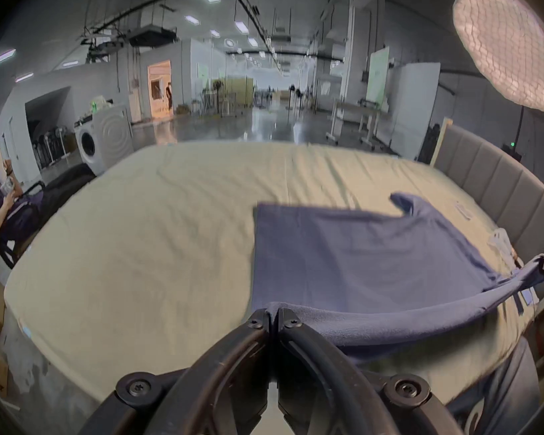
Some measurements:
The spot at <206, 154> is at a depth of 80.6cm.
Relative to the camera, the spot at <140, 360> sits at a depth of 17.8cm.
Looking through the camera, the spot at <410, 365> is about 17.9cm away.
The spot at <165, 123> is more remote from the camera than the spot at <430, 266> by 424.4cm.
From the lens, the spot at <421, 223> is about 47.0cm away.
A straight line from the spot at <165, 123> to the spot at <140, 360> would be 606.7cm long.
